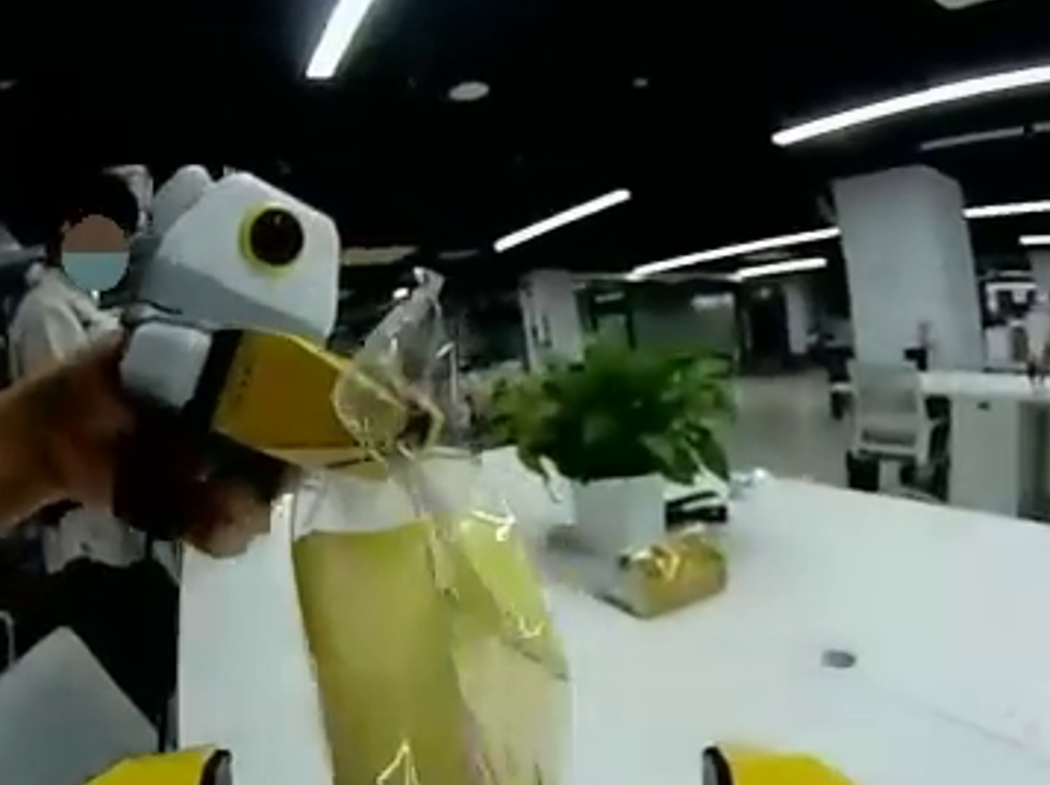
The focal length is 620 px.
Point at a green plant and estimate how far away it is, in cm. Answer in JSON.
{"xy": [625, 413], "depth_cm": 82.6}
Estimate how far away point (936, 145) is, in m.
3.33
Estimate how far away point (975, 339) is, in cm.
383.0
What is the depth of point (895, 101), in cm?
250.4
